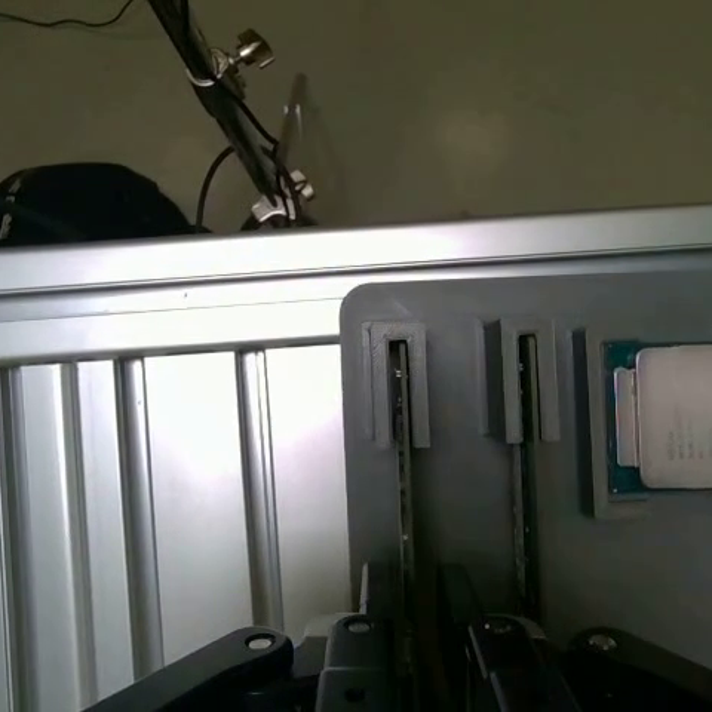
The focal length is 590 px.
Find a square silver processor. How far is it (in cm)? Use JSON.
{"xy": [697, 416], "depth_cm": 17.0}
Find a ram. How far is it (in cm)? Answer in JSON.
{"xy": [402, 445], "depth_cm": 16.5}
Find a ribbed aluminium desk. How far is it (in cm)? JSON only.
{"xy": [119, 506], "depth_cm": 18.8}
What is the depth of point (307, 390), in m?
0.191
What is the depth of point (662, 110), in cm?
107.0
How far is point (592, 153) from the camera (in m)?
1.063
